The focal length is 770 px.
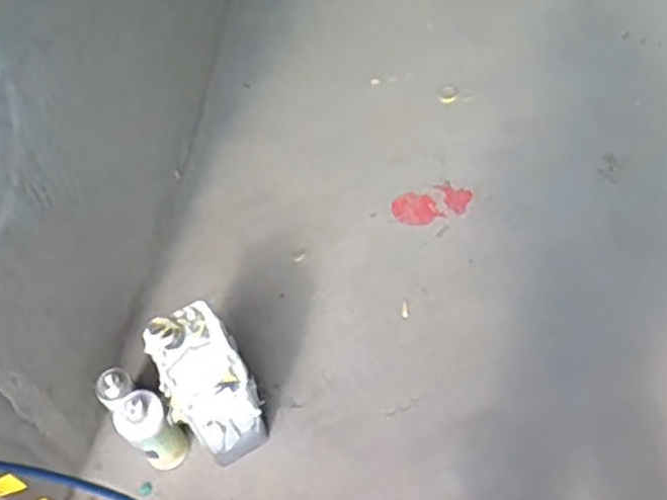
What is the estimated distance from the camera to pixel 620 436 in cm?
138.9

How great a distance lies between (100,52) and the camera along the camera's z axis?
1406 millimetres

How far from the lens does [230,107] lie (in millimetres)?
1876

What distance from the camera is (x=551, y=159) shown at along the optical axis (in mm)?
1675

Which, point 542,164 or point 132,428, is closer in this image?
point 132,428

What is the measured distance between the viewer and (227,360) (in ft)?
3.996

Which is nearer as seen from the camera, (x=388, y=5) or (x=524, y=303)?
(x=524, y=303)

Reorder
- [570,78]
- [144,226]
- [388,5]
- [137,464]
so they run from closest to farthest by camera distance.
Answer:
[137,464]
[144,226]
[570,78]
[388,5]

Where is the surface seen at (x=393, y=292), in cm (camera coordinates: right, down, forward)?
(12.3, 8.6, 157.3)

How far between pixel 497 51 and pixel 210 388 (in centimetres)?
110.6

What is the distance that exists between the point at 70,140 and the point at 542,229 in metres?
0.935

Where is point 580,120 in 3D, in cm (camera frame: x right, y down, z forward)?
(54.9, -28.7, 170.2)

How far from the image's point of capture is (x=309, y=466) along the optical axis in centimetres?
139.7

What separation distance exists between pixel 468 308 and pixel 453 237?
158 millimetres

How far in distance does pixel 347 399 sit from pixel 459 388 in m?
0.212

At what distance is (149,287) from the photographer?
1604mm

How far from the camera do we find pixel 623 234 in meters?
1.585

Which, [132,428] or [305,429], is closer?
[132,428]

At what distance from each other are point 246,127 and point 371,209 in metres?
0.420

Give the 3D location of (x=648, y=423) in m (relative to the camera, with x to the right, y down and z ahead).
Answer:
(0.575, 0.317, 1.398)

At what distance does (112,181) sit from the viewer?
56.93 inches

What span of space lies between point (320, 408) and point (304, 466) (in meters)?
0.114

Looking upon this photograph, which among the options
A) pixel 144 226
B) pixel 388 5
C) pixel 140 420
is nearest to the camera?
pixel 140 420
